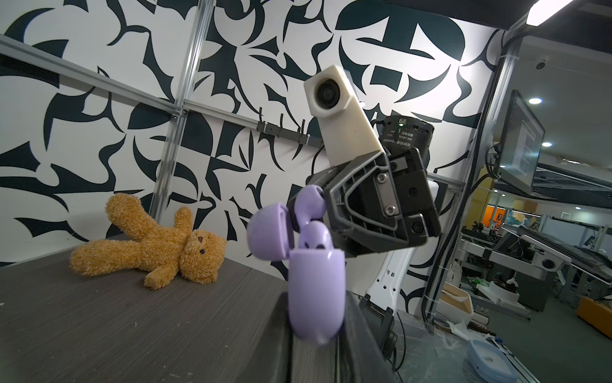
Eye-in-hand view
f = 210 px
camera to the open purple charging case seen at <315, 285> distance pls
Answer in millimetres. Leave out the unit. 67
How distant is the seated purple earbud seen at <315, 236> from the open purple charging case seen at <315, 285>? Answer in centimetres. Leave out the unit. 1.4
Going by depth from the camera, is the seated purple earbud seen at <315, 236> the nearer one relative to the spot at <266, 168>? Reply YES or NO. YES.
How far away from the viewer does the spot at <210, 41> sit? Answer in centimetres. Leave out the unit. 79.4
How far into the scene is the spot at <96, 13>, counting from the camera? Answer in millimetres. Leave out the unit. 499
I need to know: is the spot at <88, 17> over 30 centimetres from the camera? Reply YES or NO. YES.
